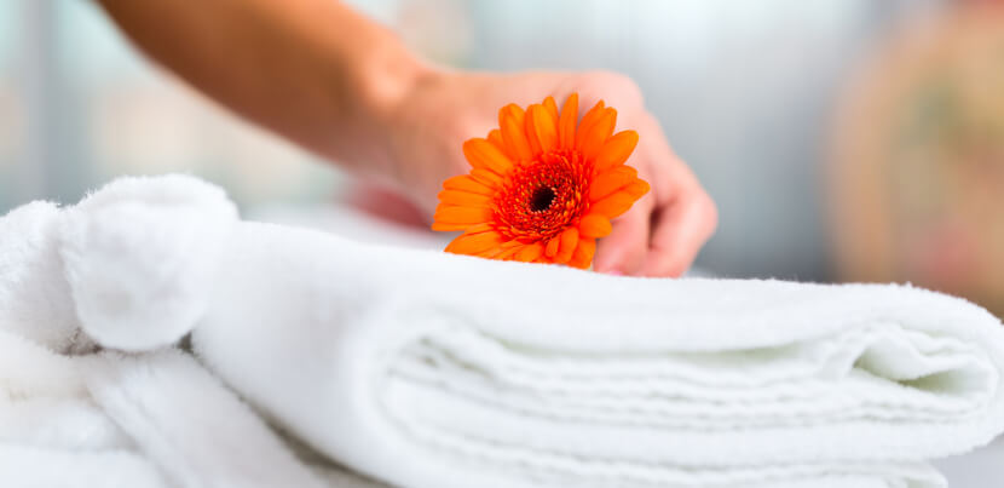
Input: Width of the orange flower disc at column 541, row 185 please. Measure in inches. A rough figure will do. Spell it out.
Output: Three inches
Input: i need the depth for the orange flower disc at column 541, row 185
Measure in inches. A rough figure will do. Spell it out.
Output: Sixteen inches
